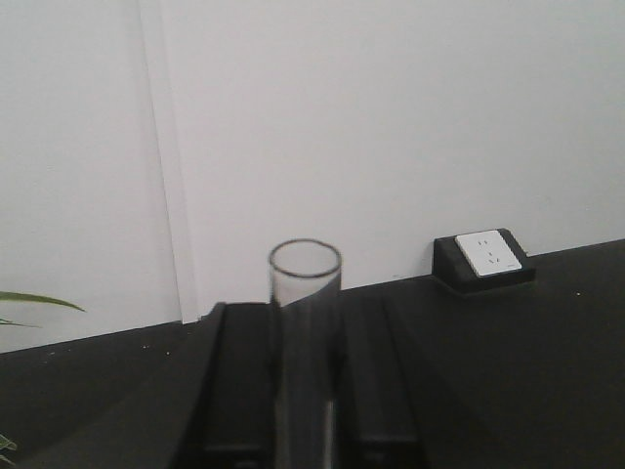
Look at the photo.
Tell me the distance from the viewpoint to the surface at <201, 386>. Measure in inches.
approx. 3.3 inches

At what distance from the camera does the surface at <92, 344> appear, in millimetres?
approx. 698 millimetres

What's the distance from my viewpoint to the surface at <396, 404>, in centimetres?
approx. 8.2 centimetres

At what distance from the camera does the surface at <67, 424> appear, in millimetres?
approx. 545 millimetres

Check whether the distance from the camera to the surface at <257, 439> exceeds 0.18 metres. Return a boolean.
false

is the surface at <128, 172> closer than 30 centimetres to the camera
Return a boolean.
false

